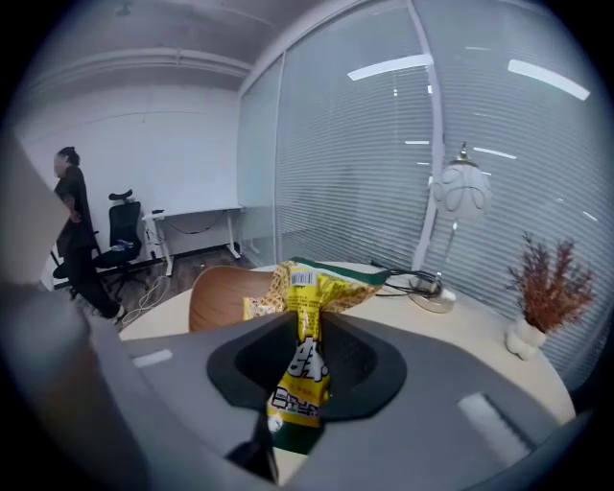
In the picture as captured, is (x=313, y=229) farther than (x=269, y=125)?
No

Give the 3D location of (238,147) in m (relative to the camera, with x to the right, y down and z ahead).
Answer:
(-0.955, -1.284, 1.628)

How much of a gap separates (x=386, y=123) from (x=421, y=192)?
0.34 metres

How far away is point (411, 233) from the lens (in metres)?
0.51

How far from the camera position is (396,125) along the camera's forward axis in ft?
1.46

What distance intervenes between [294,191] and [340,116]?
1.795 ft

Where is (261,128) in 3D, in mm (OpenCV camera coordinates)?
(-467, -1116, 1156)

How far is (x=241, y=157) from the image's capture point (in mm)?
1599

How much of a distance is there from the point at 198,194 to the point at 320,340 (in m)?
2.21

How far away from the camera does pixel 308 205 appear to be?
0.90 metres

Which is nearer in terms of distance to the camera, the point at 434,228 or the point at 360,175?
the point at 434,228

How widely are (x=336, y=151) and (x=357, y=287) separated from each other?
0.78m

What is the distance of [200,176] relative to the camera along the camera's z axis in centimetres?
154.6

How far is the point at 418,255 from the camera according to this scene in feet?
1.59

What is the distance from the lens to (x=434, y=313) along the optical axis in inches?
10.90

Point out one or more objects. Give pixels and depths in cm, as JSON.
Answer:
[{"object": "bowl", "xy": [226, 287], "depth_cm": 27.1}]

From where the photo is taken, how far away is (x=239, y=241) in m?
2.11

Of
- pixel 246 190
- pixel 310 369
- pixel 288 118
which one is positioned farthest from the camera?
pixel 246 190
